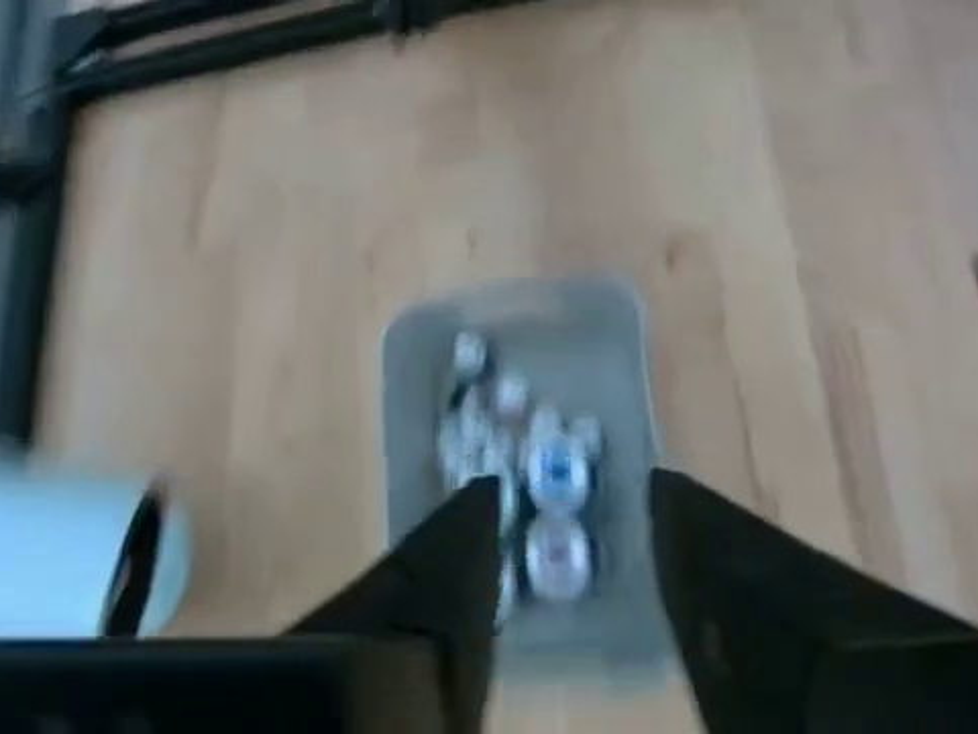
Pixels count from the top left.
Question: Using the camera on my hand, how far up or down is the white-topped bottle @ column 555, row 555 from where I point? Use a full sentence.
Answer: Viewed through the wrist-mounted camera, the white-topped bottle @ column 555, row 555 is displaced vertically from the gripper's boresight by 6 inches down.

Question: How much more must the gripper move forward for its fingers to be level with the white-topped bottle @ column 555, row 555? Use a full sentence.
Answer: For the fingertips to be even with the white-topped bottle @ column 555, row 555, the arm must advance 8 inches.

